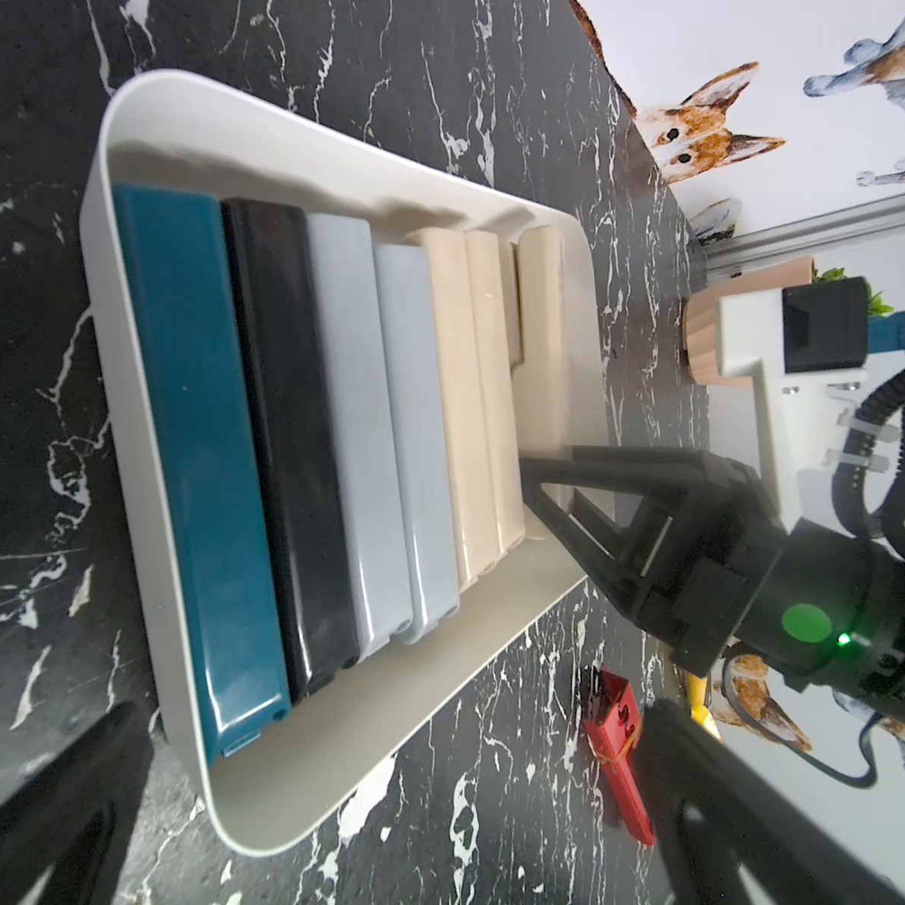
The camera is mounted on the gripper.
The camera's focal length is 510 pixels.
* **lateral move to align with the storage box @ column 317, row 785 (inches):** left by 0.9
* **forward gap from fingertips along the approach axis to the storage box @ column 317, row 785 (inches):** 1.1
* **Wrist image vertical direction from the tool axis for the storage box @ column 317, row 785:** down
